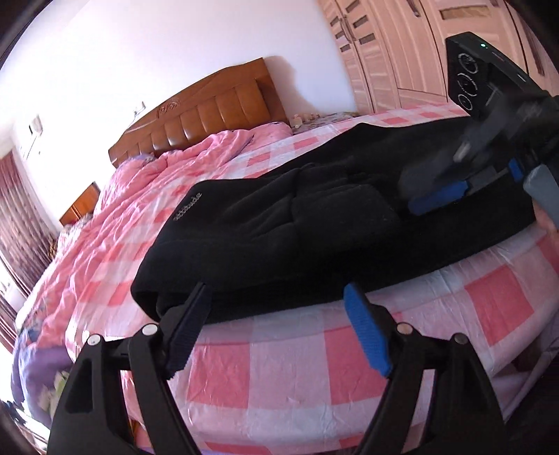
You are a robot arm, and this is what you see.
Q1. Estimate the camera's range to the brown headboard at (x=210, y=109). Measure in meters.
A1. 1.456

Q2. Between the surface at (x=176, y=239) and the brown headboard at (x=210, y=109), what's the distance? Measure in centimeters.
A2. 167.4

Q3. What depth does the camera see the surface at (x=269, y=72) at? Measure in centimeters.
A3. 141.5

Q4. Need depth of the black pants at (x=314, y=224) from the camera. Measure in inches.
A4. 5.8

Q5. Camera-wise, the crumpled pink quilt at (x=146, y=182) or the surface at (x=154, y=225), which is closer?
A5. surface at (x=154, y=225)

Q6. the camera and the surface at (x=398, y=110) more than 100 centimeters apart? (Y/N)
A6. N.

